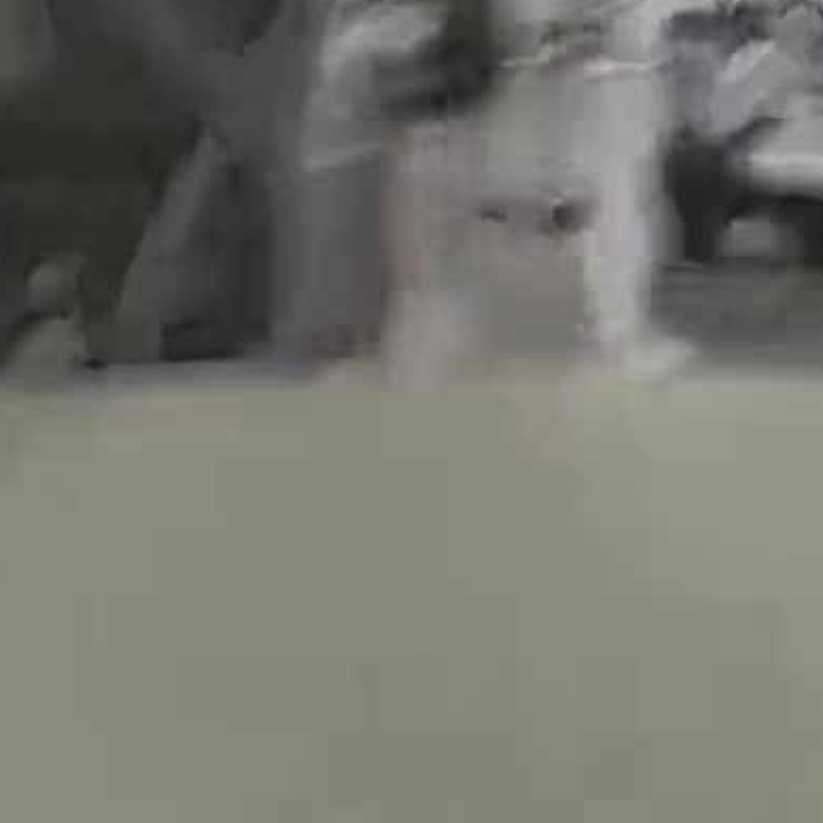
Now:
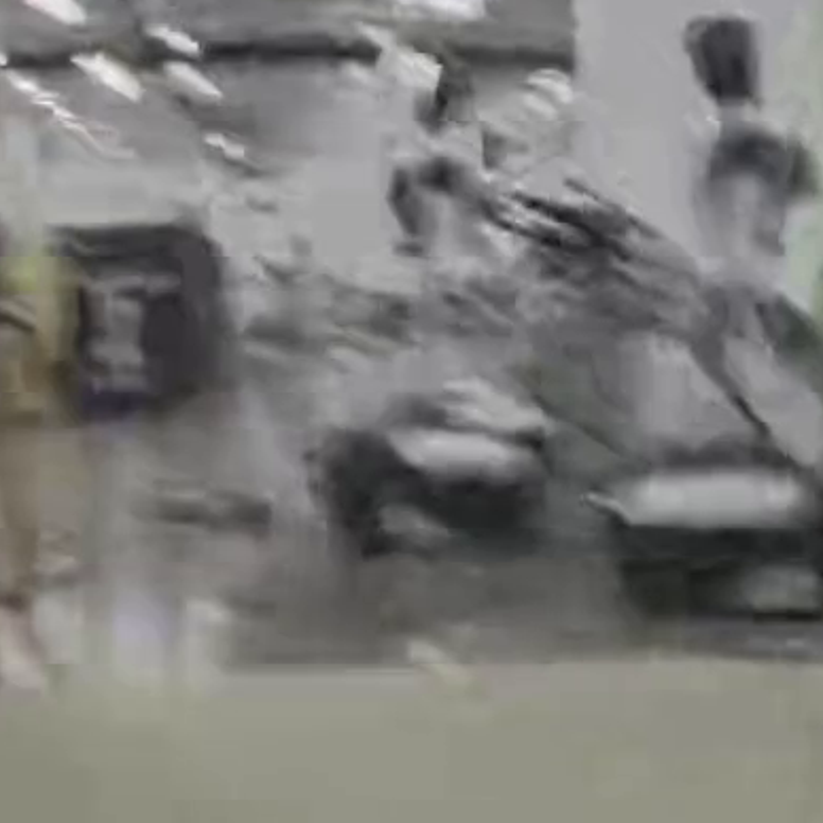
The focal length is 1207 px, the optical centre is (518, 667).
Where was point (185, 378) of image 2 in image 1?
[484, 78]
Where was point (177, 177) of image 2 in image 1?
out of view
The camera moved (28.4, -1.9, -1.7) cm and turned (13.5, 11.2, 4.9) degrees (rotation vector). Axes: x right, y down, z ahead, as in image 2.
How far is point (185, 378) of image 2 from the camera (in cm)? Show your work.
In image 1: (484, 78)
Lens distortion: too large to triangulate
Depth ≈ 687.0 cm
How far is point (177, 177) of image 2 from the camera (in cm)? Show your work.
In image 1: out of view, so can't triangulate
Depth ≈ 685.0 cm
